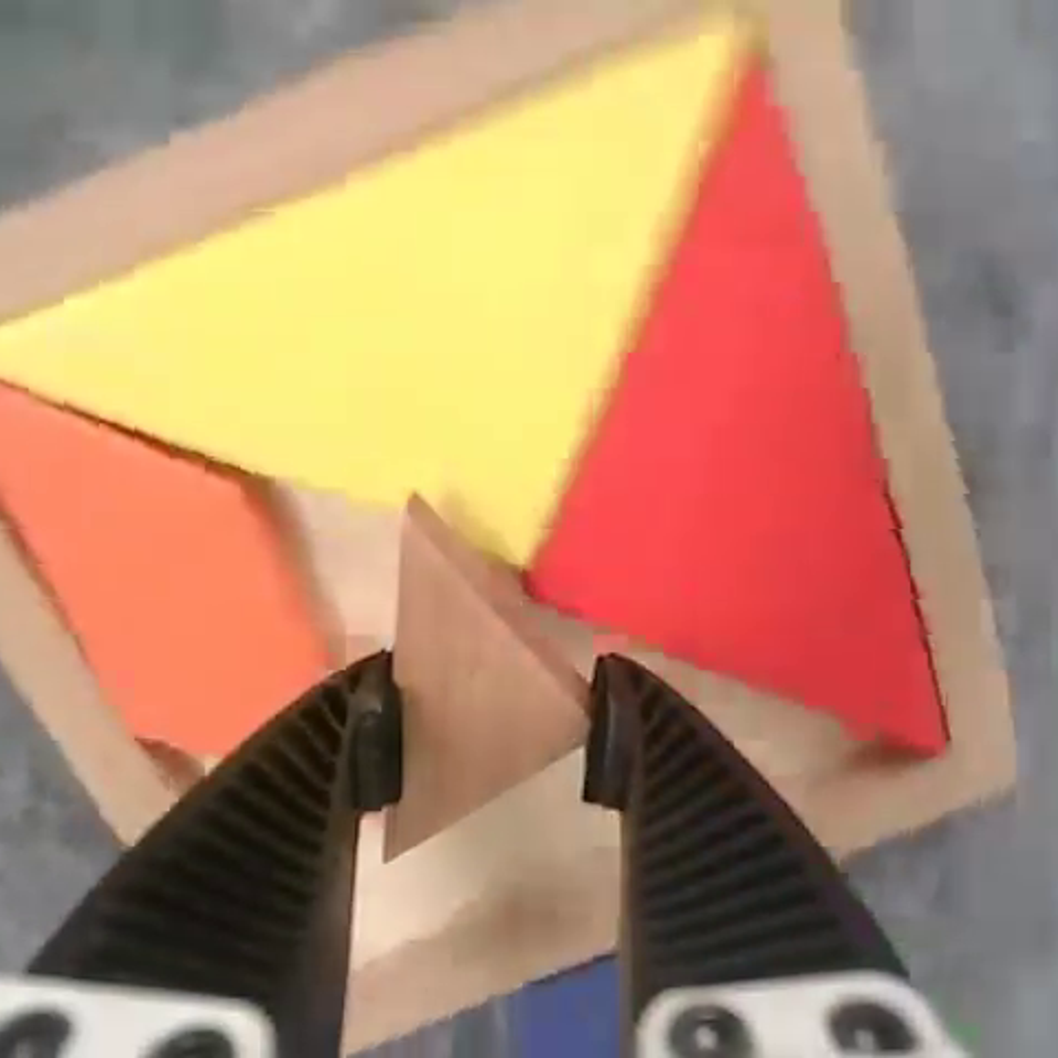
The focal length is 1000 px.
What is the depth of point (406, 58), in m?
0.108
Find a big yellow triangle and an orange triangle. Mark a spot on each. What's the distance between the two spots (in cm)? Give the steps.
Big yellow triangle: pixel (391, 353), depth ≈ 11.6 cm
Orange triangle: pixel (126, 552), depth ≈ 11.8 cm
Offset in the image plane ≈ 3.9 cm
Depth offset = 11.8 - 11.6 = 0.2 cm
Distance = √(offset in the image plane² + depth offset²) = √(3.9² + 0.2²) = 3.9 cm
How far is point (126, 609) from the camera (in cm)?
12.0
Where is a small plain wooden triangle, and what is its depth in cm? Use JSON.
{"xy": [470, 660], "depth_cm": 11.3}
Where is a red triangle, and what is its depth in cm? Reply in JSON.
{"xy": [743, 510], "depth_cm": 13.0}
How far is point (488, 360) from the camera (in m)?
0.118
